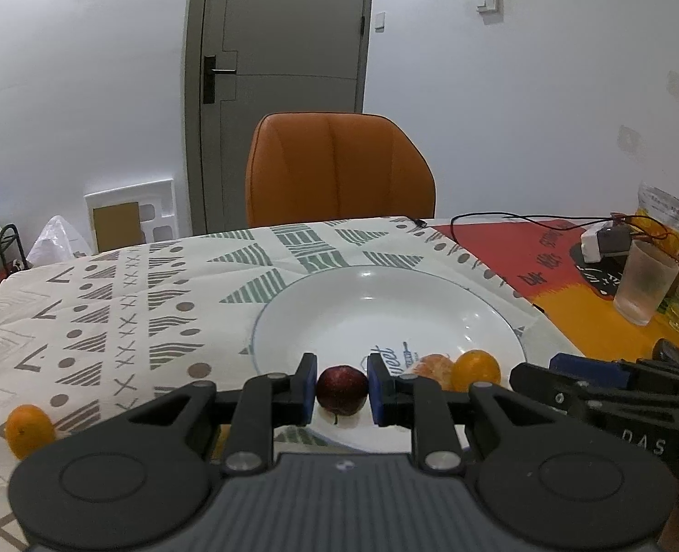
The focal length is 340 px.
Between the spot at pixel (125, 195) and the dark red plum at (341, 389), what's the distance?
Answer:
Approximately 65.7 in
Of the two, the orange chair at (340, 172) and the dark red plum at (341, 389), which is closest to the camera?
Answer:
The dark red plum
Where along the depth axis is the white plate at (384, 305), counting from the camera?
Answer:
Approximately 12.7 in
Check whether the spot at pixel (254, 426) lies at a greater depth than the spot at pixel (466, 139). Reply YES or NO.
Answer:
NO
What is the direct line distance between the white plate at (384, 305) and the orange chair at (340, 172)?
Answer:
Approximately 21.8 in
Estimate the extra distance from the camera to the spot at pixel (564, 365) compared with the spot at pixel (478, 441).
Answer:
Approximately 3.3 in
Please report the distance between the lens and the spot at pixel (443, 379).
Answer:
Approximately 9.3 in
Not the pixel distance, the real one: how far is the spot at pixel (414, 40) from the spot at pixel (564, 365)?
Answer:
Approximately 57.7 in
